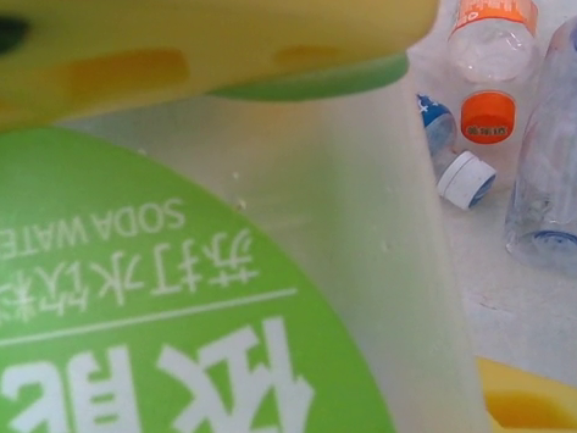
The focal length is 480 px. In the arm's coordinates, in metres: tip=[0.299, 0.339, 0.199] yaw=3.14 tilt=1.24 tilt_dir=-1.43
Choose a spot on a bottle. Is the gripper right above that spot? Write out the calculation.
Bottle: pixel (226, 295)
Spot straight below the gripper: (250, 366)
Offset right in the picture ~ 0.018 m (measured in the arm's xy plane; from this camera angle, the point appears left of the landing spot)
Offset up in the picture ~ -0.016 m (measured in the arm's xy plane; from this camera angle, the point appears above the landing spot)
Picture right, in the arm's axes = (cos(yaw), sin(yaw)) = (cos(3.14), sin(3.14)) = (-1.000, 0.002)
Picture up, in the arm's axes = (-sin(yaw), cos(yaw)) = (-0.002, -1.000)
Move = offset right * picture right + offset up * picture up = 0.018 * (-1.000, 0.002) + (-0.016) * (-0.002, -1.000) = (-0.018, 0.016) m
Goal = tip + move = (0.299, 0.339) + (-0.018, 0.016) = (0.281, 0.355) m
Length of the move = sqrt((-0.018)**2 + 0.016**2) = 0.024 m
Lined up (within 0.02 m)? 0.024 >= 0.02, so no
